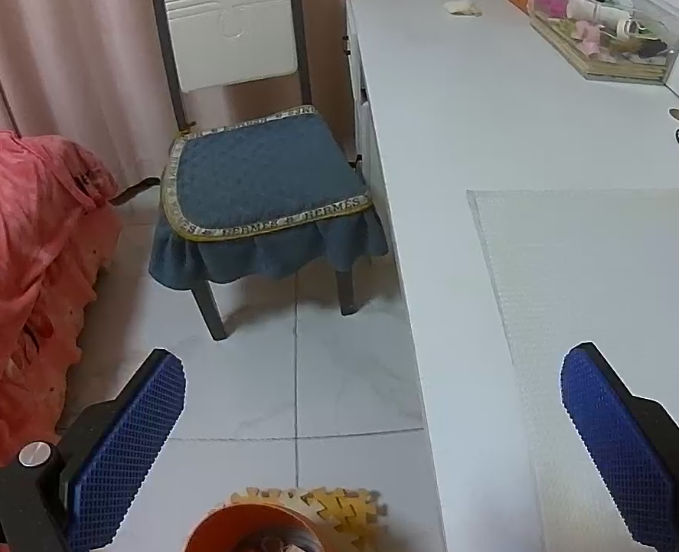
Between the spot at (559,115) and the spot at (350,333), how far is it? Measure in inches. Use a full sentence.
Going straight from the spot at (350,333) to the spot at (559,115) covers 30.8 inches.
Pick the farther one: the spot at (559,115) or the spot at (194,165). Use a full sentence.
Of the pair the spot at (559,115) and the spot at (194,165), the one farther out is the spot at (194,165).
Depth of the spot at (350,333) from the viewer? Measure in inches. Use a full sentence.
By my estimate, the spot at (350,333) is 48.0 inches from the camera.
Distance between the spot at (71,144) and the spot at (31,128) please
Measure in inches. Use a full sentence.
From the spot at (71,144) to the spot at (31,128) it is 15.5 inches.
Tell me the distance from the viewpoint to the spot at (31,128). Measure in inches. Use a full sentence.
In this image, the depth of the spot at (31,128) is roughly 50.8 inches.
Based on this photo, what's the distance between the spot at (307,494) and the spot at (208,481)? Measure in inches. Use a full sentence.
The real-world distance between the spot at (307,494) and the spot at (208,481) is approximately 9.4 inches.
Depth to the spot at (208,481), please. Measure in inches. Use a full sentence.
Relative to the camera, the spot at (208,481) sits at a depth of 37.9 inches.
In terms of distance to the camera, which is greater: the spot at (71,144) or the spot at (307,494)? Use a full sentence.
Out of the spot at (71,144) and the spot at (307,494), the one further from the camera is the spot at (71,144).
